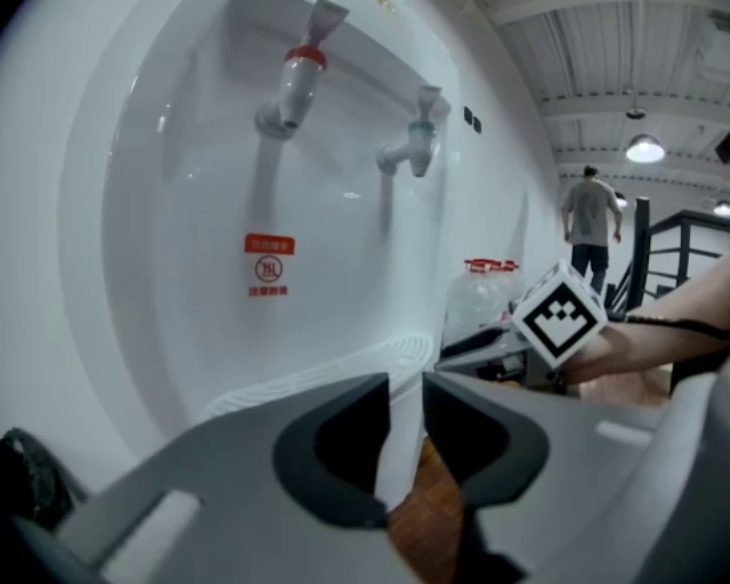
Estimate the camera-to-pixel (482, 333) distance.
10.1 inches
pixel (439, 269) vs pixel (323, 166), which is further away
pixel (439, 269)
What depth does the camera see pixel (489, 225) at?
45.5 inches
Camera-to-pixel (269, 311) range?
5.6 inches
